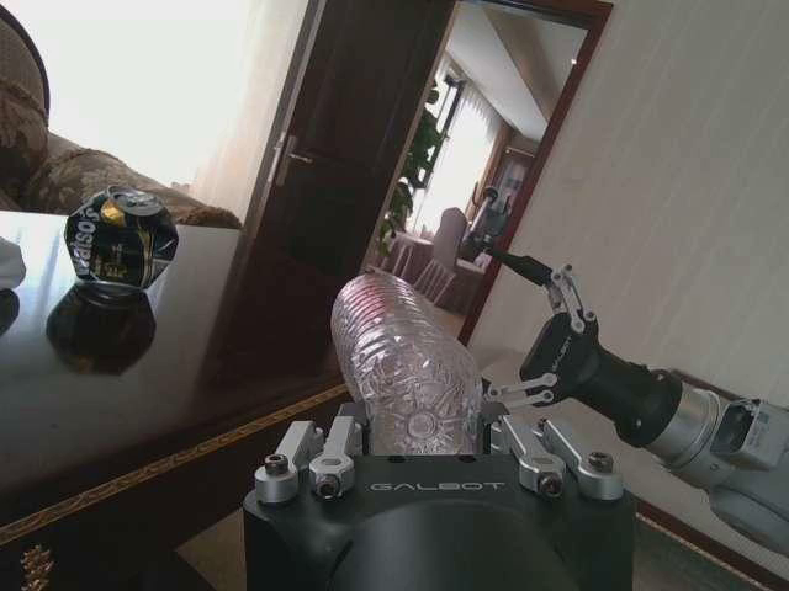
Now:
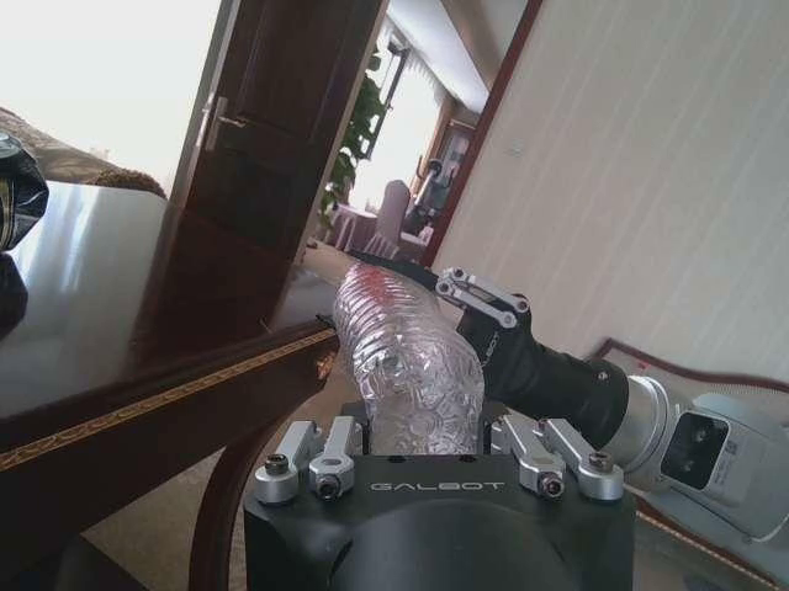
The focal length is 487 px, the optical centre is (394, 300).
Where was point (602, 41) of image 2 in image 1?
[664, 68]
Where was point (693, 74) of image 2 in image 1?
[764, 97]
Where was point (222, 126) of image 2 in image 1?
[292, 162]
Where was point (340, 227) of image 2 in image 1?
[397, 253]
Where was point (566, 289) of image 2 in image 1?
[629, 318]
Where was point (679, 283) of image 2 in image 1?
[753, 313]
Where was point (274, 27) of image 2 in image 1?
[341, 69]
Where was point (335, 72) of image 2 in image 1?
[397, 107]
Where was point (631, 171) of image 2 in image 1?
[697, 198]
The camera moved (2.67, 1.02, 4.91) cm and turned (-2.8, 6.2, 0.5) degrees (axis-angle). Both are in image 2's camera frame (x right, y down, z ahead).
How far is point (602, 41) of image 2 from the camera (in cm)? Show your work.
In image 1: (664, 68)
Lens distortion: small
With the camera's turn undone = (664, 68) rotated by (2.8, -6.2, -0.5) degrees = (602, 49)
Shift in y = 49 − 41 = 8 px, too small to triangulate
Estimated depth ≈ 206.3 cm
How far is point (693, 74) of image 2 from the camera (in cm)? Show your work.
In image 1: (764, 97)
Lens distortion: small
With the camera's turn undone = (764, 97) rotated by (2.8, -6.2, -0.5) degrees = (692, 81)
Shift in y = 81 − 74 = 7 px, too small to triangulate
Estimated depth ≈ 196.0 cm
